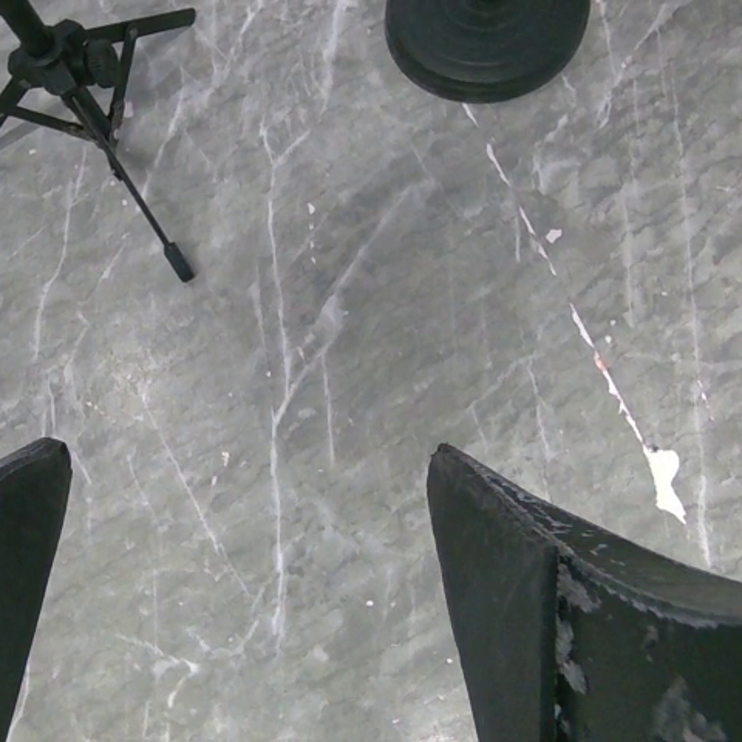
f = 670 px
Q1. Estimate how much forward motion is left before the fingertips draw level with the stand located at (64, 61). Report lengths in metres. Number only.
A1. 0.234

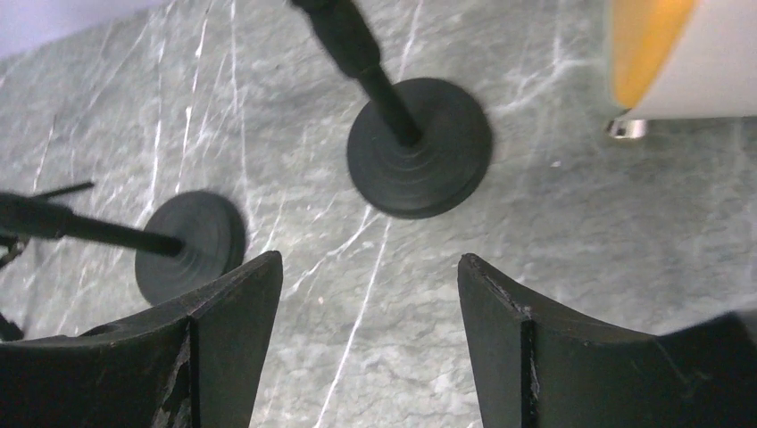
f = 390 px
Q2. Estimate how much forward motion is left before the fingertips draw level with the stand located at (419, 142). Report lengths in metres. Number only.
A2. 0.133

